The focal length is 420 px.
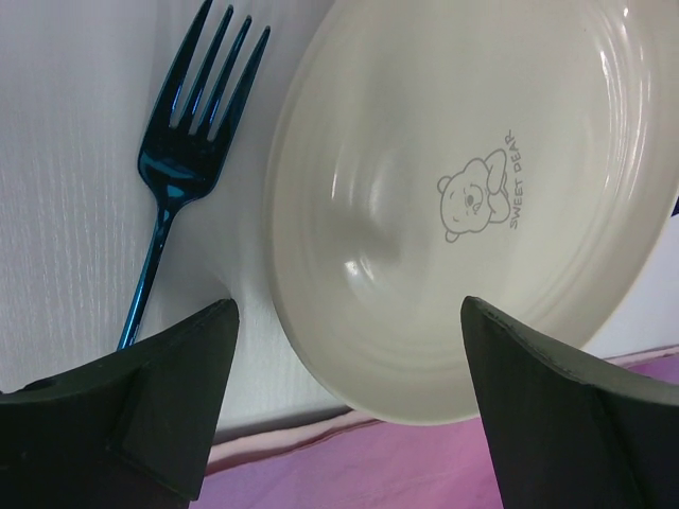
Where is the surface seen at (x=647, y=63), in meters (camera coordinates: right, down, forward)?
(0.139, -0.088, 0.189)

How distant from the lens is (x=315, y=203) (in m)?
0.148

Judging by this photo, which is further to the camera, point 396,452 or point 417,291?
point 396,452

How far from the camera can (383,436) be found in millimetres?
207

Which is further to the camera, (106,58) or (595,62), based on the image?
(595,62)

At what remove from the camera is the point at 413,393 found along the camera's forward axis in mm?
186

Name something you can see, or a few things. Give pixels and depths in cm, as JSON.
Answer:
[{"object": "blue fork", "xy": [175, 159], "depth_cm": 12.5}, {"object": "cream plate", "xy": [446, 191], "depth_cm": 16.9}]

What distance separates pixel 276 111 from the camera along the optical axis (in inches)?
5.20

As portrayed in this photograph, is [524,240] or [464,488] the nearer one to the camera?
[524,240]

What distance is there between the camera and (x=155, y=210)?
0.128 m

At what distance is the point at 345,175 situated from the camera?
149 mm

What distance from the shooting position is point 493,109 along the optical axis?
0.165 metres

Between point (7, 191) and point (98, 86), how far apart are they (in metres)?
0.038

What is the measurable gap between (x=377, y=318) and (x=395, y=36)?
108 millimetres

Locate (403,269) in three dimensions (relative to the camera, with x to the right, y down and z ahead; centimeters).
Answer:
(2.5, 0.6, 17.5)

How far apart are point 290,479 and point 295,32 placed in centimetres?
18.5

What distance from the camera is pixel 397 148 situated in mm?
154

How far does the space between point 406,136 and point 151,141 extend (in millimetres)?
87
